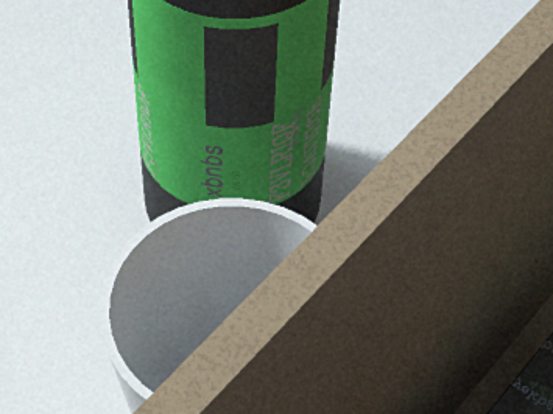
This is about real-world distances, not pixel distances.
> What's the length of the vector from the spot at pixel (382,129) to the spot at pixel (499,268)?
approximately 17.4 centimeters
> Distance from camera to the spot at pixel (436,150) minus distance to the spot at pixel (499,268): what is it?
approximately -12.1 centimeters
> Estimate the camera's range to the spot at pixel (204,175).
approximately 51.2 centimeters
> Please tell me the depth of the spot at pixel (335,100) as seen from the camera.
approximately 61.6 centimeters
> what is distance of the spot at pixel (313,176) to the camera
approximately 54.2 centimeters
